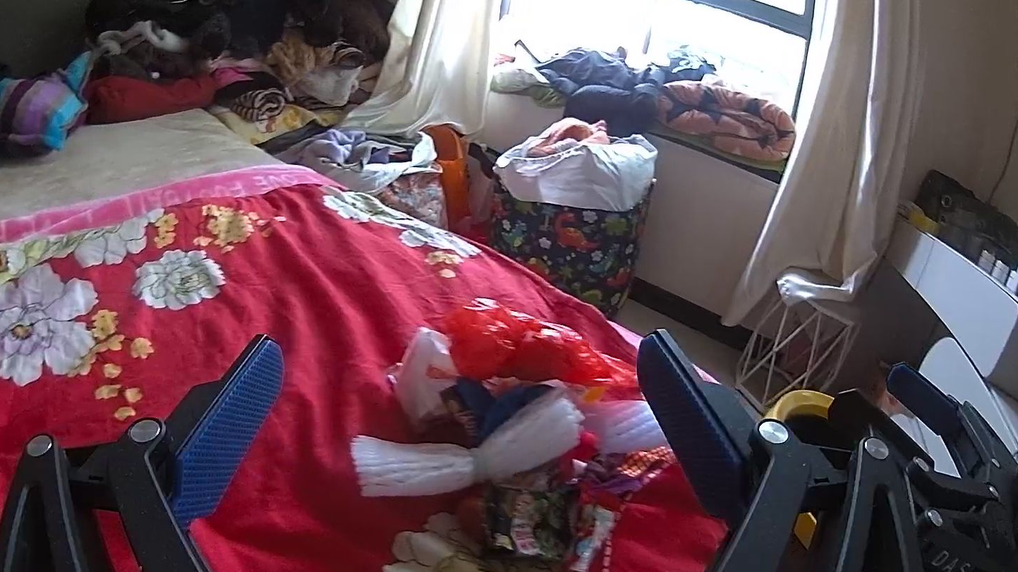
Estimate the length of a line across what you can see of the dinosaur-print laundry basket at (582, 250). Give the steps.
Physical size: about 50.8 cm
Edge pixels: (489, 230), (638, 250)
Size in the image = sqrt((638 - 489)^2 + (250 - 230)^2) = 150 px
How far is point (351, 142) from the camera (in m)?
1.512
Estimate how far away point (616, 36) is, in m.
2.115
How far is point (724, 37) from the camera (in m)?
1.764
